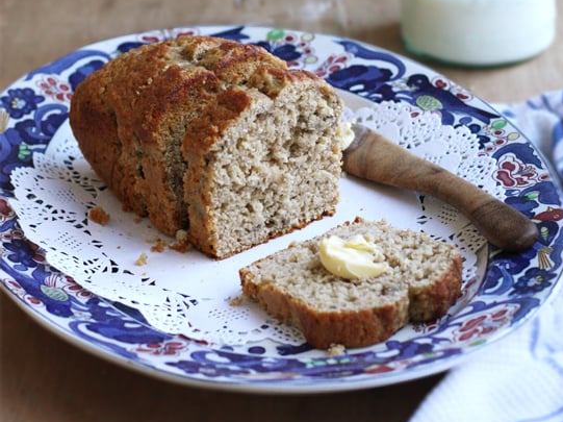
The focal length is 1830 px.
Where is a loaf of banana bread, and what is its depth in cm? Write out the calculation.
Location: (211, 140)
Edge pixels: (72, 102), (338, 175)
Span in pixels = √((338 - 72)² + (175 - 102)²) = 276 px
Actual span ≈ 13.1 cm
Depth = focal length · actual span / span in pixels = 1830 · 13.1 / 276 = 86.9 cm
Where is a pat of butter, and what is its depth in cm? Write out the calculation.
Location: (351, 257)
Edge pixels: (318, 248), (387, 267)
Span in pixels = √((387 - 318)² + (267 - 248)²) = 72 px
Actual span ≈ 3.1 cm
Depth = focal length · actual span / span in pixels = 1830 · 3.1 / 72 = 78.8 cm
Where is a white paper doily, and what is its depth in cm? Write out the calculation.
Location: (207, 281)
Edge pixels: (45, 252), (498, 194)
Span in pixels = √((498 - 45)² + (252 - 194)²) = 457 px
Actual span ≈ 21.4 cm
Depth = focal length · actual span / span in pixels = 1830 · 21.4 / 457 = 85.7 cm
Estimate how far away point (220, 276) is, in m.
0.836
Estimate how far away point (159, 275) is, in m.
0.833
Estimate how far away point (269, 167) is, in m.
0.865
